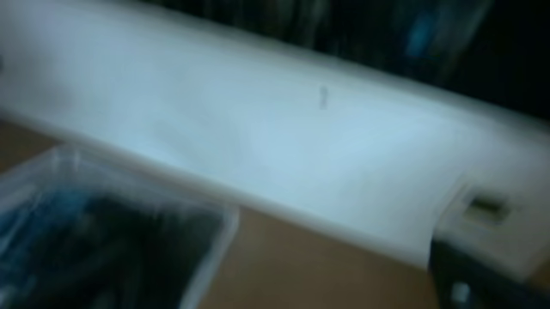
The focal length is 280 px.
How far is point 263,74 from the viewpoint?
0.59 meters

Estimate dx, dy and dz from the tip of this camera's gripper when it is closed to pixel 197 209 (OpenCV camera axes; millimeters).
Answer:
(-144, 73, 439)

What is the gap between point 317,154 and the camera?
64.7 cm

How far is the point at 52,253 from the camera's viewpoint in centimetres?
41.3

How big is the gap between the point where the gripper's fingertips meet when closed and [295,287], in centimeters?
53.0

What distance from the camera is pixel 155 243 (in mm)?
455

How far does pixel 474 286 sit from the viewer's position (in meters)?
0.07

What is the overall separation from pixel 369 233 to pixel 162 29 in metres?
0.69

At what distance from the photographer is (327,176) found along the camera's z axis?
26.31 inches

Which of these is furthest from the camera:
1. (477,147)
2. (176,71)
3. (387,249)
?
(387,249)

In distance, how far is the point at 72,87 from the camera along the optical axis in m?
0.74

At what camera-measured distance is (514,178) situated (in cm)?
55.4

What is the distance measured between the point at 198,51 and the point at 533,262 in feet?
2.91

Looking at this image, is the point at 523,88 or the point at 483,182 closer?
the point at 523,88

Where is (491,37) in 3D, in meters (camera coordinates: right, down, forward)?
(0.372, -0.198, 0.469)

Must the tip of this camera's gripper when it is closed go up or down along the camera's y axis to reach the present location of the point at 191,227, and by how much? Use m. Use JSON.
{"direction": "down", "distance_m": 0.098}

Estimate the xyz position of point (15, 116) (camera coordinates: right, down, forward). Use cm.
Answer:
(-76.1, -11.0, 81.6)

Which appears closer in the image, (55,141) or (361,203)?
(361,203)

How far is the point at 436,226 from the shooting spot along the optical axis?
651 millimetres

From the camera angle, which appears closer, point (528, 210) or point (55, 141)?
point (528, 210)

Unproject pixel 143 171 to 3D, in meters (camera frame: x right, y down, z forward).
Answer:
(-0.349, 0.048, 0.750)

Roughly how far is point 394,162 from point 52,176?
0.69 m

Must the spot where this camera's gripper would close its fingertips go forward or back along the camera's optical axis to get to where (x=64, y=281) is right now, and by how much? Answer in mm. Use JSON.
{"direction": "back", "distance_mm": 29}

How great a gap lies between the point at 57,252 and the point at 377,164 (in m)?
0.61

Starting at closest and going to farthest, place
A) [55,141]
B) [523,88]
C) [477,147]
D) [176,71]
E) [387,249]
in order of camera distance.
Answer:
[523,88] → [477,147] → [176,71] → [387,249] → [55,141]

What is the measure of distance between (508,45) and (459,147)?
0.633 feet

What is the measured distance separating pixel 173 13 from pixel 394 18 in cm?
44.0
